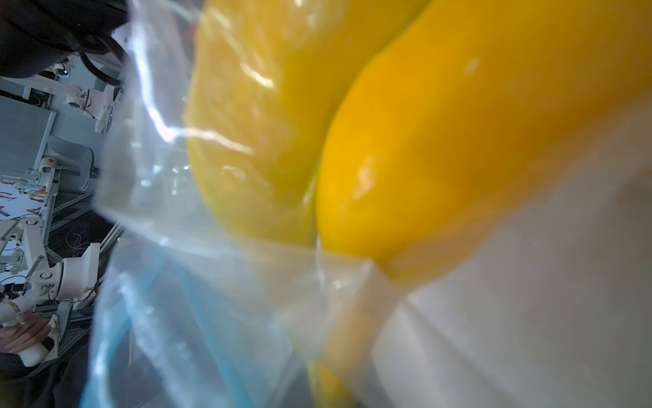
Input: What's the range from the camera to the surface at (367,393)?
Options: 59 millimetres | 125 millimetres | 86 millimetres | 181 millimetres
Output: 59 millimetres
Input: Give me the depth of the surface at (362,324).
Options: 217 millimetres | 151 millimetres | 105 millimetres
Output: 105 millimetres
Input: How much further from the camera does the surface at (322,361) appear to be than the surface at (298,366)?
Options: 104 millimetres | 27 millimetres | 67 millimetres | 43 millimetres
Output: 27 millimetres
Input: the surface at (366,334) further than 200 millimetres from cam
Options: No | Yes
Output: No
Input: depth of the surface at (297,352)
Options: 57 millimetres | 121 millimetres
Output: 121 millimetres
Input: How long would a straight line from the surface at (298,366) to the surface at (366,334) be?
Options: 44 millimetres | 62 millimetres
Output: 62 millimetres
